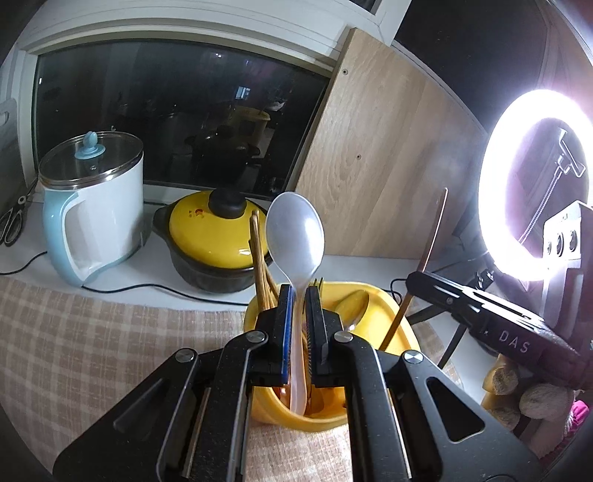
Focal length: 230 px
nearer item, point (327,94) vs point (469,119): point (327,94)
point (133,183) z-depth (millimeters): 231
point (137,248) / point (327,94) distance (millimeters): 370
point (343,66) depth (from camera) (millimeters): 262
